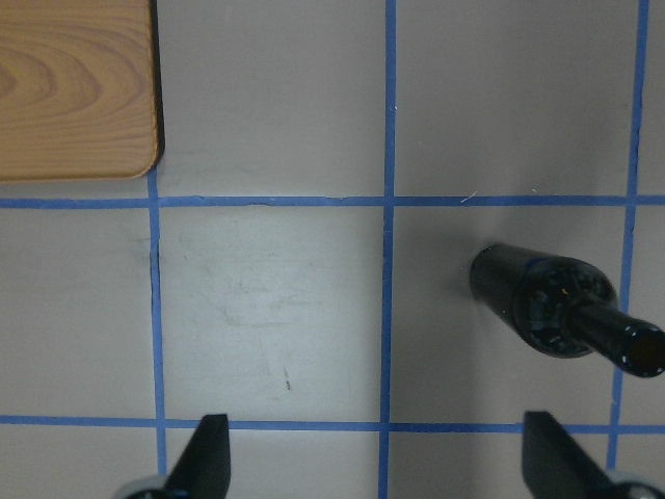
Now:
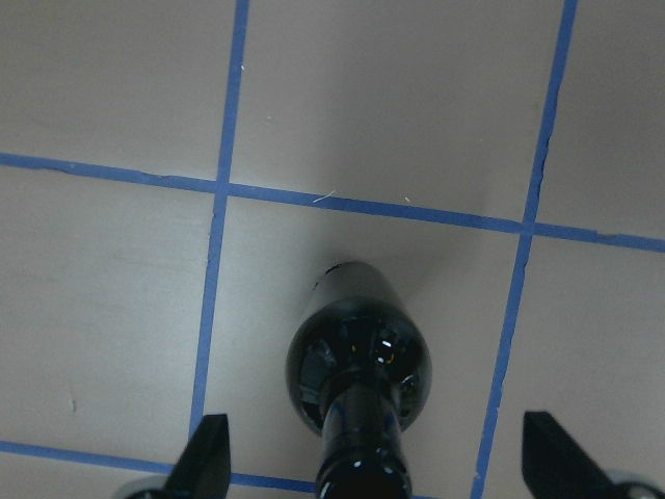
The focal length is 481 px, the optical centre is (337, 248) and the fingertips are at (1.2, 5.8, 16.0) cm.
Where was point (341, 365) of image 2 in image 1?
[555, 302]
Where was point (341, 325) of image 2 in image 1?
[548, 279]
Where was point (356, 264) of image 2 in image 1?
[501, 245]
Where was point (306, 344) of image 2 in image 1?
[526, 297]
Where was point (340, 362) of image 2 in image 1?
[552, 300]
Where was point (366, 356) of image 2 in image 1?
[577, 291]
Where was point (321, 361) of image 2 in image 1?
[541, 303]
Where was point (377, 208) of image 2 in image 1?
[511, 200]
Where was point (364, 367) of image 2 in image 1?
[580, 297]
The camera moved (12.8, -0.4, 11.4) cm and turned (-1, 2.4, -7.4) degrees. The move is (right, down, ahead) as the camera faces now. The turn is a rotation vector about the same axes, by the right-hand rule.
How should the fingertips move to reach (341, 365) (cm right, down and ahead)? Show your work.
In image 1: (555, 302)
Lens distortion: small
Without the rotation = (555, 302) rotated by (1, -2.4, 7.4) degrees = (523, 318)
Shift in x = 523 - 341 = 182 px
Pixels from centre = 523 - 337 = 186 px
Depth = (focal length * move right - pixels from centre * move ahead) / shift = (481 * 12.8 - 186 * 11.4) / 182 = (6156.8 - 2120.4) / 182 = 4036.4 / 182 = 22.2 cm
Right of the camera = (x - centre x) * depth / focal length = (341 - 337) * 22.2 / 481 = 0.2 cm
Down from the camera = (y - centre y) * depth / focal length = (365 - 248) * 22.2 / 481 = 5.4 cm
Offset = (right, down, depth) - fingertips = (0.2, 5.4, 22.2) - (1.2, 5.8, 16.0) = (-1.0, -0.4, 6.2) cm
Between the fingers? no
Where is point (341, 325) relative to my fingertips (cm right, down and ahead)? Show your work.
In image 1: (548, 279)
Lens distortion: small
Without the rotation = (548, 279) rotated by (1, -2.4, 7.4) degrees = (519, 295)
Shift in x = 519 - 341 = 178 px
Pixels from centre = 519 - 337 = 182 px
Depth = (focal length * move right - pixels from centre * move ahead) / shift = (481 * 12.8 - 182 * 11.4) / 178 = (6156.8 - 2074.8) / 178 = 4082 / 178 = 22.9 cm
Right of the camera = (x - centre x) * depth / focal length = (341 - 337) * 22.9 / 481 = 0.2 cm
Down from the camera = (y - centre y) * depth / focal length = (325 - 248) * 22.9 / 481 = 3.7 cm
Offset = (right, down, depth) - fingertips = (0.2, 3.7, 22.9) - (1.2, 5.8, 16.0) = (-1.0, -2.1, 6.9) cm
Between the fingers? no
